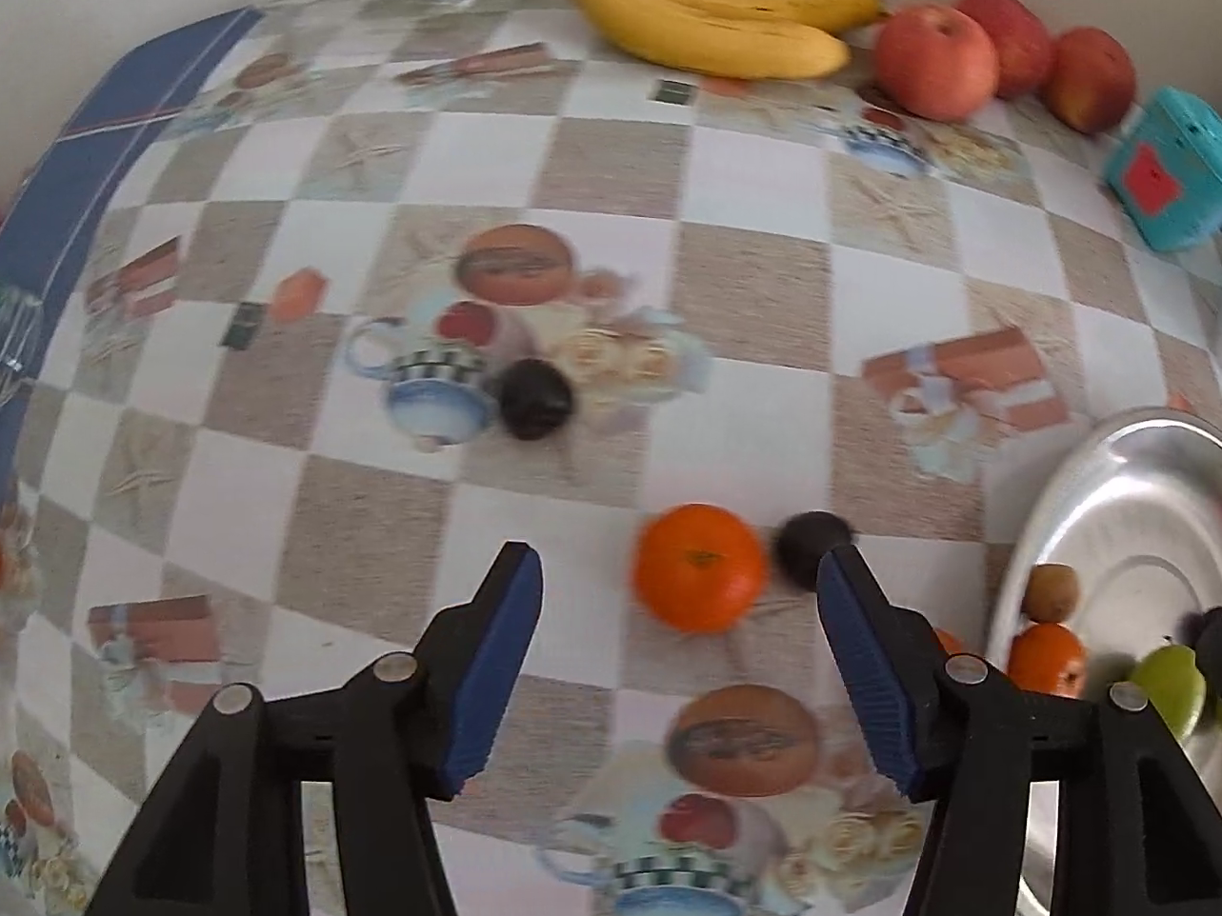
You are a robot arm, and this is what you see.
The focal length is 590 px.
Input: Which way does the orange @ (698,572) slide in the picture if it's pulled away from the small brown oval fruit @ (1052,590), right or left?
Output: left
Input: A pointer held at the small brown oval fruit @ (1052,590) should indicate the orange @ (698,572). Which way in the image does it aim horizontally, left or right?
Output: left
